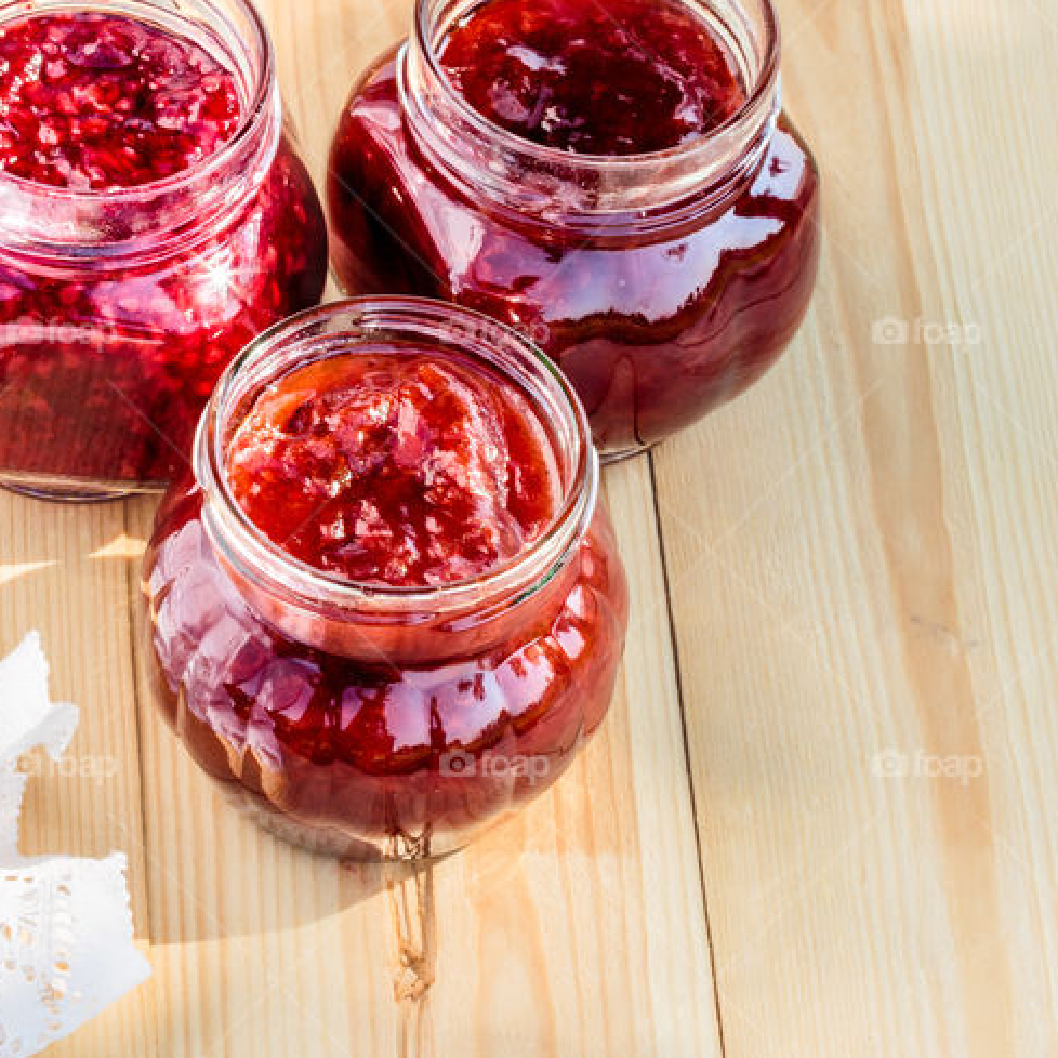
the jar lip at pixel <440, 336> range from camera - 616 mm
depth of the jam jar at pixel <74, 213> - 610 mm
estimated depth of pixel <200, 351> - 638 mm
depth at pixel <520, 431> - 613 mm
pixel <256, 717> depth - 615 mm
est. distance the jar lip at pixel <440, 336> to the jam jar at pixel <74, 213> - 68 mm
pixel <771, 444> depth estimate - 705 mm
